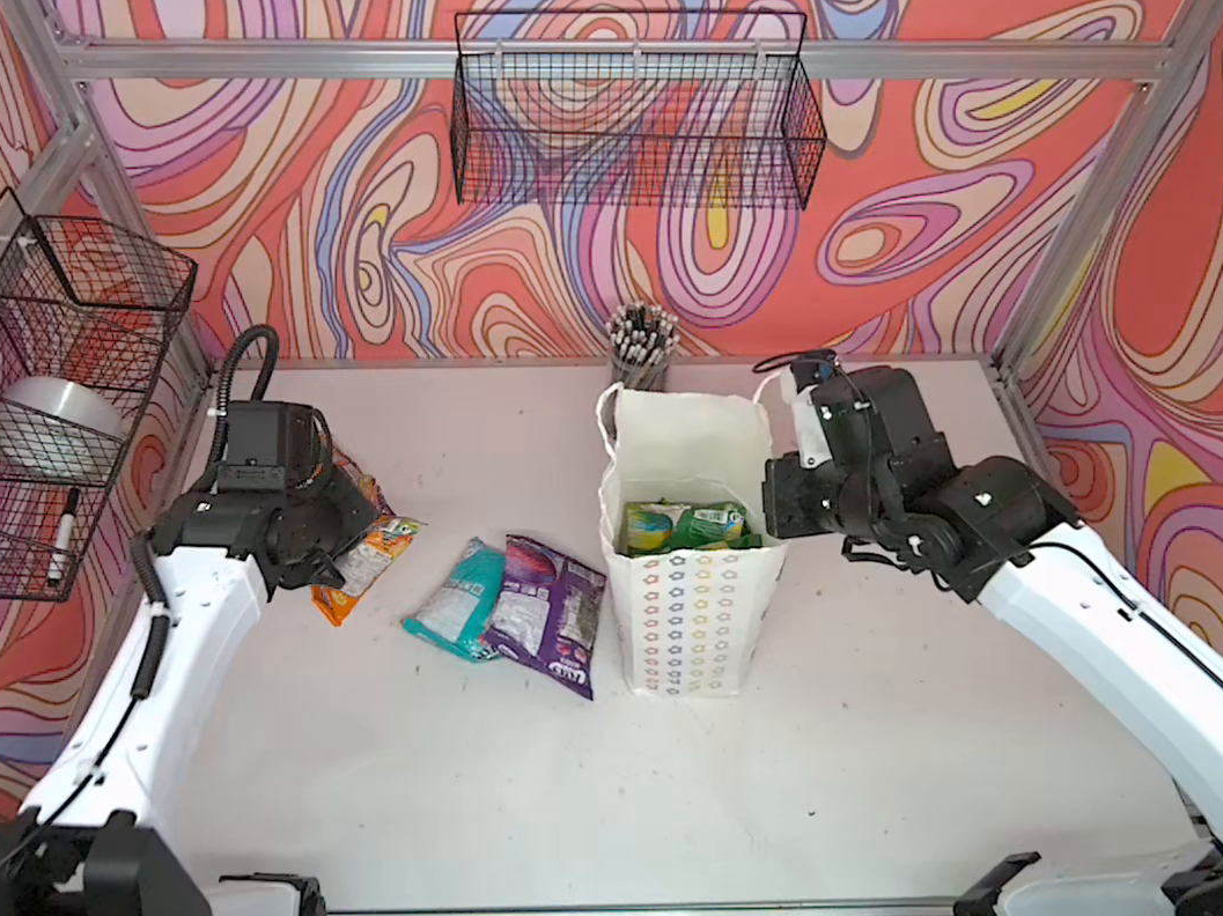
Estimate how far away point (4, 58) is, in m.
0.854
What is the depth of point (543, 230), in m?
1.124
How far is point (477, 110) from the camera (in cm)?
100.3
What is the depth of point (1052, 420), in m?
1.198
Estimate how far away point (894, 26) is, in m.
0.931
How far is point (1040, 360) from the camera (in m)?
1.220
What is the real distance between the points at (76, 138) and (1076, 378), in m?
1.268
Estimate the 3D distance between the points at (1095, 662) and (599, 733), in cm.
53.6
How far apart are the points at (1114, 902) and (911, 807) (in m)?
0.317
